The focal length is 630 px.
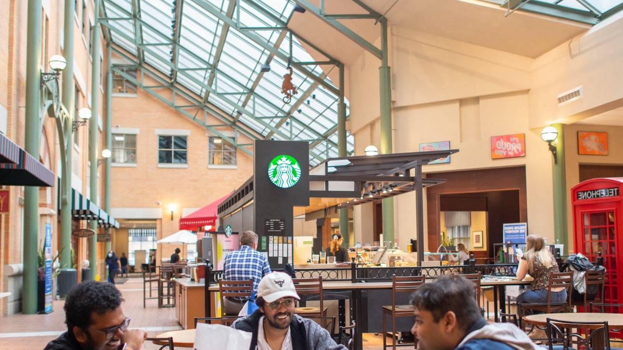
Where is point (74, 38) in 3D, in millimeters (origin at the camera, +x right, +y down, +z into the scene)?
(-7095, -4060, 19438)

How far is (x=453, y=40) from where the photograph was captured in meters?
15.6

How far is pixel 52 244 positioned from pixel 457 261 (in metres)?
10.6

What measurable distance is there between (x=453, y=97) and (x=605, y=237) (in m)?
7.46

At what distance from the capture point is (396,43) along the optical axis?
16.6 meters

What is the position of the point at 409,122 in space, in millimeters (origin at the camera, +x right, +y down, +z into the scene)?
(2570, -1371, 16478)

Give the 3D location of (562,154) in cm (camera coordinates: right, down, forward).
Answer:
(564, -45, 1389)

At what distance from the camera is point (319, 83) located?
68.3 feet

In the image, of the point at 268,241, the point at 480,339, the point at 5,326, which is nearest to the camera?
the point at 480,339

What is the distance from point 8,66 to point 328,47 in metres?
9.41

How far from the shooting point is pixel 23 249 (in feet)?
44.0

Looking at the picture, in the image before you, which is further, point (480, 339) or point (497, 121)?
point (497, 121)

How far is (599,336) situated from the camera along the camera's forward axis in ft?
16.4

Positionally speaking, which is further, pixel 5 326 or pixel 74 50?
pixel 74 50

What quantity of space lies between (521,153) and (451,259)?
153 inches

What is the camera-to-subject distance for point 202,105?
98.0 feet

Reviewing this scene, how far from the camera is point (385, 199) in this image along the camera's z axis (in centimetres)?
1598

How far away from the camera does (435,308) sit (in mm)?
2009

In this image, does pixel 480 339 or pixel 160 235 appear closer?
pixel 480 339

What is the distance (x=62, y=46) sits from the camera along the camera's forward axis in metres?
17.9

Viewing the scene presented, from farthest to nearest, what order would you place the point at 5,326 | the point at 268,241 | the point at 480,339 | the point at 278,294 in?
the point at 5,326
the point at 268,241
the point at 278,294
the point at 480,339

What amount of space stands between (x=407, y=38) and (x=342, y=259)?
6.86m

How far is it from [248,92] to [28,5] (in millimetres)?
11630
